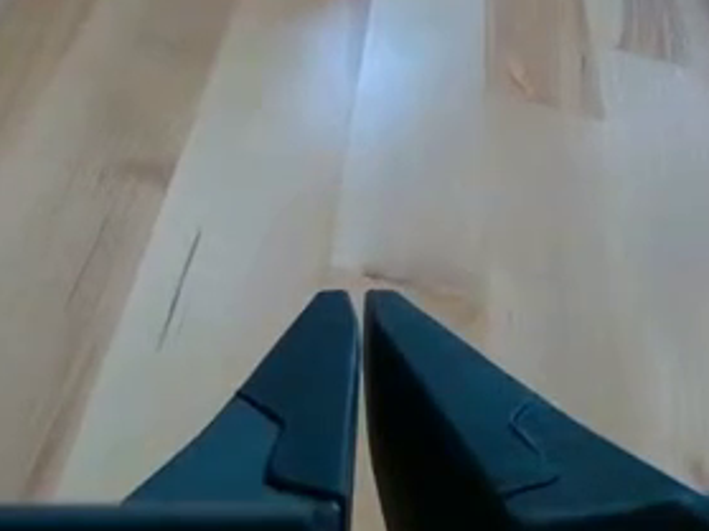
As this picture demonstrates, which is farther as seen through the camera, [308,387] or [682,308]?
[682,308]

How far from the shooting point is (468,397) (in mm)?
77

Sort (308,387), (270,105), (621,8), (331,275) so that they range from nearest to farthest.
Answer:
(308,387)
(331,275)
(270,105)
(621,8)

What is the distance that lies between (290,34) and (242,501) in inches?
9.30

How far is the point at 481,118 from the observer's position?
0.887ft

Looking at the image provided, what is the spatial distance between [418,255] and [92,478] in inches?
4.02

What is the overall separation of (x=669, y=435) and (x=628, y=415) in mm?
10

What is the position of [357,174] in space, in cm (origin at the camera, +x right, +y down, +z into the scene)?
(0.0, -2.7, 23.9)

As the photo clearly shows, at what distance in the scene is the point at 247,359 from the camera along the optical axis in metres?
0.192

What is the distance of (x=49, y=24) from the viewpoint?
0.812 ft

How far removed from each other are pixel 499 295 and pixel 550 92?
0.324 ft

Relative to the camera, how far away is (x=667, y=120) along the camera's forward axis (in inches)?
11.65

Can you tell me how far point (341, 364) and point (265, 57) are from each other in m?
0.198

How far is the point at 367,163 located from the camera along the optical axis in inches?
9.58

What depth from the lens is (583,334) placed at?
0.730ft

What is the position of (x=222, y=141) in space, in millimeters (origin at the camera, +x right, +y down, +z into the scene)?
(-38, -36, 235)

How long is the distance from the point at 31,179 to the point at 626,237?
169mm

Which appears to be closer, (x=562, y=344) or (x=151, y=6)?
(x=562, y=344)

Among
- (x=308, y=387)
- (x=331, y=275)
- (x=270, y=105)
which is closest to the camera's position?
(x=308, y=387)

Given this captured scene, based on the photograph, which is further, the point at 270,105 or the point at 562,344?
the point at 270,105

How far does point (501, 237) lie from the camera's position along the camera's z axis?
0.781 feet

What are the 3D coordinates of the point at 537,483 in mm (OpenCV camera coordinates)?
(13, 16, 63)

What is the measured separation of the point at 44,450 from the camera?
0.545ft
